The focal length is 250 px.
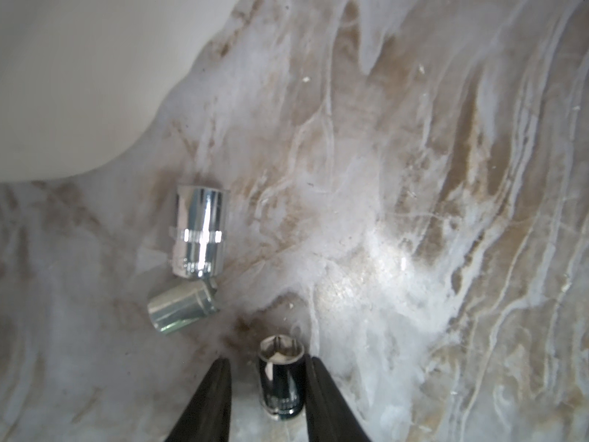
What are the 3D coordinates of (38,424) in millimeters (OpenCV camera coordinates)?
(-98, 73, 82)

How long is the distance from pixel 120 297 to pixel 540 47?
0.17 meters

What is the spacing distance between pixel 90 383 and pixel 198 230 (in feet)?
0.24

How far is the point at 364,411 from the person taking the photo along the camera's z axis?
0.11 metres

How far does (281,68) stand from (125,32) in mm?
47

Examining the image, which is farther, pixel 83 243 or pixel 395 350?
pixel 395 350

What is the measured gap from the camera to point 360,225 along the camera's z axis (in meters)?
0.10

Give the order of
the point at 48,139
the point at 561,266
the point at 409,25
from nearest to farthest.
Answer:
1. the point at 48,139
2. the point at 409,25
3. the point at 561,266

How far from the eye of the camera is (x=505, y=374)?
0.378ft

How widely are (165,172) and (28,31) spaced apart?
0.167ft

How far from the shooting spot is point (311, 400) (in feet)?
0.26

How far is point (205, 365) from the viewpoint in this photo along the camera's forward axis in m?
0.09

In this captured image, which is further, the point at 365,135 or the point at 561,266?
the point at 561,266

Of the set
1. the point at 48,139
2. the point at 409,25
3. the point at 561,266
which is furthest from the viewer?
the point at 561,266

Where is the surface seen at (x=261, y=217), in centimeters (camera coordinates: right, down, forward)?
(-1.2, -0.1, 8.7)

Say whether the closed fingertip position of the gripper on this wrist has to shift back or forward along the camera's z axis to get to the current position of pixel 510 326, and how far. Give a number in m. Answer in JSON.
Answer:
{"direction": "forward", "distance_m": 0.019}

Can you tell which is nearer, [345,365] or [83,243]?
[83,243]

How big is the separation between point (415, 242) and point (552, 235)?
2.22 inches

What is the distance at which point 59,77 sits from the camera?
0.221 feet

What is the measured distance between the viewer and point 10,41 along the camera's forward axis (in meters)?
0.06

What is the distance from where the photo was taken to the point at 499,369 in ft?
0.38

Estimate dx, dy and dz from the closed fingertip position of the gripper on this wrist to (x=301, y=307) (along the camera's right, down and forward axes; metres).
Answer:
(0.012, -0.023, 0.001)

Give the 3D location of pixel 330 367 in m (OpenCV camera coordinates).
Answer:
(0.014, 0.055, 0.100)

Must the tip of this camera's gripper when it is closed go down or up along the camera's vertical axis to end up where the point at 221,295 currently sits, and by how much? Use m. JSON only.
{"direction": "up", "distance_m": 0.028}

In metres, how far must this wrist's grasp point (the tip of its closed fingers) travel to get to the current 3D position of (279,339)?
0.01

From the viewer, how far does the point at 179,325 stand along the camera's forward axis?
7.4cm
